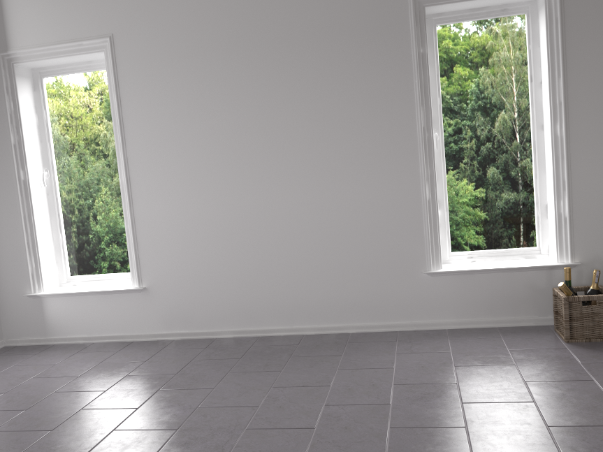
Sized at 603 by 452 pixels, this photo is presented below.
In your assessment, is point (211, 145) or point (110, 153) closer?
point (211, 145)

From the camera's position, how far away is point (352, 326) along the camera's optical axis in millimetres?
4023

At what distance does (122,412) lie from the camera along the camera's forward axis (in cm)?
294

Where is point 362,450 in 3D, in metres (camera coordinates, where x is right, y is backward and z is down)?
(0.23, -2.32, 0.85)

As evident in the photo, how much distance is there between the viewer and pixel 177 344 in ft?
13.5

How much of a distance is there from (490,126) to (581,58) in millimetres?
650

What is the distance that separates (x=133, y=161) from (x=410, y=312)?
6.88 ft

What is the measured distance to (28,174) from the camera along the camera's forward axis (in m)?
4.38

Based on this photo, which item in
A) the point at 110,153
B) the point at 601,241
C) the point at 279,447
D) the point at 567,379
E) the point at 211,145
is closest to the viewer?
the point at 279,447

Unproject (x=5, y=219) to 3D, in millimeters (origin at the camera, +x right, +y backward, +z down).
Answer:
(-2110, -4403, -45)

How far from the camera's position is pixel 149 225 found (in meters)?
4.21

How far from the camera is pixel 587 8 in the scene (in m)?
3.61

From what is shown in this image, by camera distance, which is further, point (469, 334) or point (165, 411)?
point (469, 334)

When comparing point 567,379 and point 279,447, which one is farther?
point 567,379

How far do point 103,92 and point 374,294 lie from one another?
7.88ft

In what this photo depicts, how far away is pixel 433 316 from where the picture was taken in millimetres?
3933

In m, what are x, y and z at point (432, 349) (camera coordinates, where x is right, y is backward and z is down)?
(0.74, -3.50, 0.70)

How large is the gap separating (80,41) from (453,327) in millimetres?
3086

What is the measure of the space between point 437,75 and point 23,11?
2.82 m

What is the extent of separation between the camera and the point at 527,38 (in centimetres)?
392

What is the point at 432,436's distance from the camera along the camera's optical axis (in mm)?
2383

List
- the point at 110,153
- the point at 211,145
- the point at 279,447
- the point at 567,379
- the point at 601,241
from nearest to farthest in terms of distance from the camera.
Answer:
the point at 279,447 < the point at 567,379 < the point at 601,241 < the point at 211,145 < the point at 110,153

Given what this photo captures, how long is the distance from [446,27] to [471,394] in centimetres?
238
